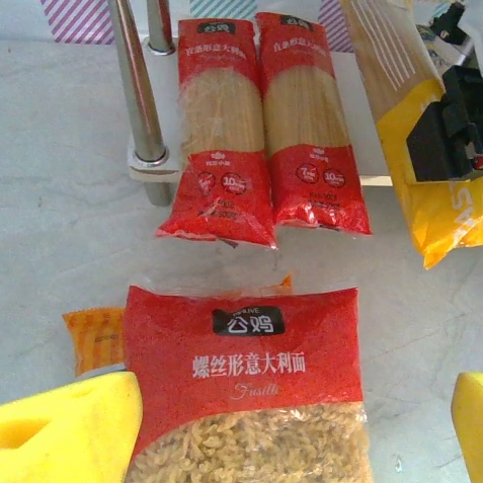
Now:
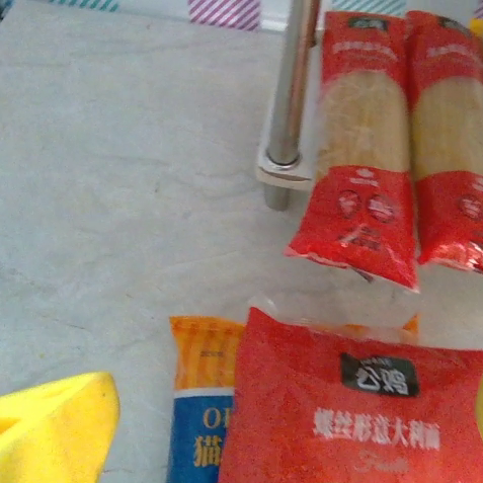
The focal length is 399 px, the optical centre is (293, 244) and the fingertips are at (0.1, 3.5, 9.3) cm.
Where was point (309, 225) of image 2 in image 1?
[176, 208]
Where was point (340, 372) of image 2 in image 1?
[212, 324]
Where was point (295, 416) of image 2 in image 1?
[175, 366]
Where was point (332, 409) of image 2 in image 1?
[207, 355]
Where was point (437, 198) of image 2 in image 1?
[282, 170]
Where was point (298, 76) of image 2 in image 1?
[137, 77]
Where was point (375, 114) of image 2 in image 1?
[226, 105]
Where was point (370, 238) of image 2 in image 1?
[227, 209]
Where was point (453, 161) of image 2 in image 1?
[293, 137]
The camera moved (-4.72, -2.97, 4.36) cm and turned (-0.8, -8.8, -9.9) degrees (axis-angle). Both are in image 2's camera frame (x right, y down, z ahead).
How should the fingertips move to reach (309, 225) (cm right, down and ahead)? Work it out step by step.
In image 1: (176, 208)
Lens distortion: small
Without the rotation = (176, 208) rotated by (0.8, 8.8, 9.9) degrees = (248, 190)
Disparity in x = 248 - 309 = -61 px
Pixels from centre = 248 - 293 = -45 px
Depth = (focal length · move right - pixels from centre · move ahead) / disparity = (399 · (-4.72) - (-45) · 4.36) / (-61) = (-1883.28 - (-196.2)) / (-61) = -1687.08 / (-61) = 27.7 cm
Right of the camera = (x - centre x) · depth / focal length = (309 - 293) · 27.7 / 399 = 1.1 cm
Down from the camera = (y - centre y) · depth / focal length = (225 - 244) · 27.7 / 399 = -1.3 cm
From the fingertips = (right, down, depth) - fingertips = (1.1, -1.3, 27.7) - (0.1, 3.5, 9.3) = (1.0, -4.8, 18.4) cm
Would closing now pinch that exact spot? no
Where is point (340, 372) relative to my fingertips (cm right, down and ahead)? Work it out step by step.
In image 1: (212, 324)
Lens distortion: small
Without the rotation = (212, 324) rotated by (0.8, 8.8, 9.9) degrees = (262, 307)
Disparity in x = 262 - 340 = -78 px
Pixels from centre = 262 - 293 = -31 px
Depth = (focal length · move right - pixels from centre · move ahead) / disparity = (399 · (-4.72) - (-31) · 4.36) / (-78) = (-1883.28 - (-135.16)) / (-78) = -1748.12 / (-78) = 22.4 cm
Right of the camera = (x - centre x) · depth / focal length = (340 - 293) · 22.4 / 399 = 2.6 cm
Down from the camera = (y - centre y) · depth / focal length = (372 - 244) · 22.4 / 399 = 7.2 cm
From the fingertips = (right, down, depth) - fingertips = (2.6, 7.2, 22.4) - (0.1, 3.5, 9.3) = (2.5, 3.7, 13.1) cm
Would closing now pinch that exact spot? no
